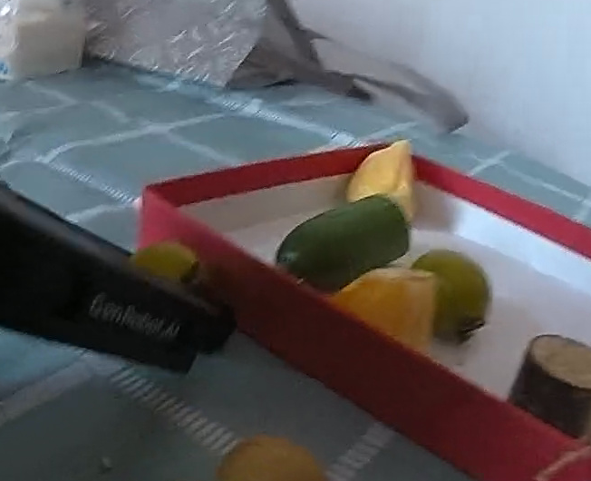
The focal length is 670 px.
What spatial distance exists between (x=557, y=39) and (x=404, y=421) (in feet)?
2.084

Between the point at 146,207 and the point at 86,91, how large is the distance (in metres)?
0.309

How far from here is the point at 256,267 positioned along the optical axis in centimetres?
24.0

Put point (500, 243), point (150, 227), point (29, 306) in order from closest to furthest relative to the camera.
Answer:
point (29, 306) < point (150, 227) < point (500, 243)

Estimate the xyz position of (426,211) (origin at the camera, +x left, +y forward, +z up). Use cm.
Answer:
(-7.8, 39.9, 1.8)

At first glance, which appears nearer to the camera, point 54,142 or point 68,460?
point 68,460

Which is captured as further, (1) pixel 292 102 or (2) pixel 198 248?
(1) pixel 292 102

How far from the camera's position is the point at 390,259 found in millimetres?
308

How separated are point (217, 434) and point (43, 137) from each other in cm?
29.0

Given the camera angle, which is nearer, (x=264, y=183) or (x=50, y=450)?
(x=50, y=450)

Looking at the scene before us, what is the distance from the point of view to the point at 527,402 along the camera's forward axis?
0.682 feet

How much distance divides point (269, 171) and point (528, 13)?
0.523 meters

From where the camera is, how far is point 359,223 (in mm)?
294

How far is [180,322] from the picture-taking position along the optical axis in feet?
0.537

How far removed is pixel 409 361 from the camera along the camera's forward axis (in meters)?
0.203

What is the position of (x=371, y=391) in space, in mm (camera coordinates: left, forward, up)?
(-25, 219, -50)

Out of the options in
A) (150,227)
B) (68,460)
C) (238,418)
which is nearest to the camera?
(68,460)

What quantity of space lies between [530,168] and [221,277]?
408 mm

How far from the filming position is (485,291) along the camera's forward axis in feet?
0.867

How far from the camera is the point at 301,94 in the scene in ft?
2.121

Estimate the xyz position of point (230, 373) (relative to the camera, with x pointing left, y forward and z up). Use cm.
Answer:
(2.3, 23.5, -4.6)

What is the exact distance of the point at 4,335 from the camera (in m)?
0.231

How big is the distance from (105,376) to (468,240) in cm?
23.1
